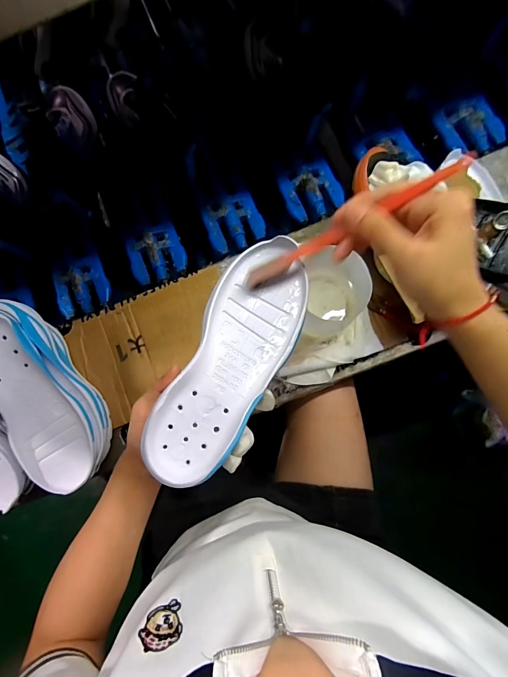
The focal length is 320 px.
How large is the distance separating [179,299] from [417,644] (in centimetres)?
44.3

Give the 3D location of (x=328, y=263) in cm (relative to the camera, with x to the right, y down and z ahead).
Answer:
(10.1, -10.2, 47.7)

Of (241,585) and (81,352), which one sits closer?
(241,585)

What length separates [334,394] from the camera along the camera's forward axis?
0.494 metres

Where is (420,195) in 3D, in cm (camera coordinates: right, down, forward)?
(11.3, -9.7, 24.5)

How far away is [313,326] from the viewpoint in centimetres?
47.0

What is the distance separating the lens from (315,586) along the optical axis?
8.56 inches

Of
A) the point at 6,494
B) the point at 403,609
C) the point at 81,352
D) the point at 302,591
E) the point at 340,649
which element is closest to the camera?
the point at 340,649

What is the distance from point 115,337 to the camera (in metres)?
0.468

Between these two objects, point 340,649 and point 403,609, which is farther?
point 403,609

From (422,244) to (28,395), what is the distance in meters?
0.426

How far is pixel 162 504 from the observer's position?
53.3 centimetres

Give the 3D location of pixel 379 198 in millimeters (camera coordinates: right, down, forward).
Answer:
(90, -101, 258)

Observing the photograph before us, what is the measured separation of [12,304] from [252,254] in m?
0.296

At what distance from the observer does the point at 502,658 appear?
0.554 feet

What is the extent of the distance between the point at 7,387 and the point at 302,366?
1.215 feet

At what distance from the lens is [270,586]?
226 millimetres

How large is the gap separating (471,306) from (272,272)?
15.7cm

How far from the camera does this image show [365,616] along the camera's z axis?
19.4 cm

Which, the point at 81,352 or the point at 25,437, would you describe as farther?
the point at 81,352

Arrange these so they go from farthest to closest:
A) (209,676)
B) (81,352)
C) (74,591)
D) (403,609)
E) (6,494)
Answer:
1. (81,352)
2. (6,494)
3. (74,591)
4. (403,609)
5. (209,676)

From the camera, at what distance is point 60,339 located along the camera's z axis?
44.4 cm

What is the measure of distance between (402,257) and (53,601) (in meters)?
0.437
